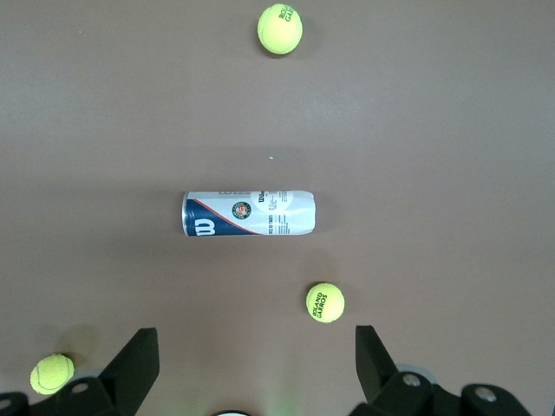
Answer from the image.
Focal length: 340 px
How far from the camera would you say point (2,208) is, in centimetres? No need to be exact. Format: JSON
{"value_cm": 58}
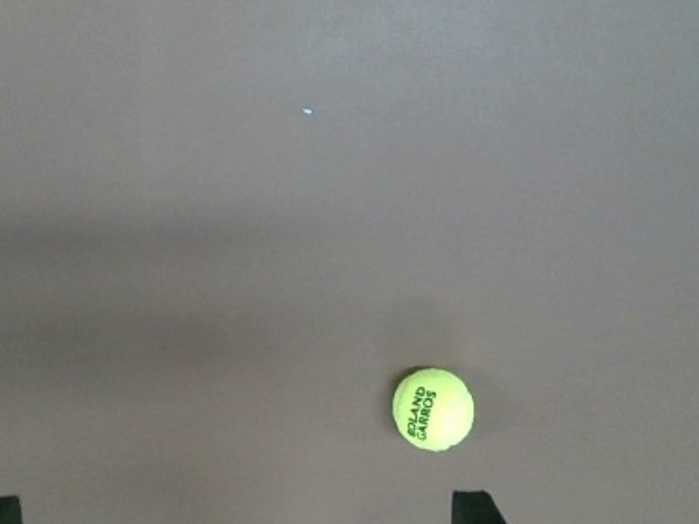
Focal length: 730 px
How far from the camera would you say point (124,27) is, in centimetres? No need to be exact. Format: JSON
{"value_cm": 58}
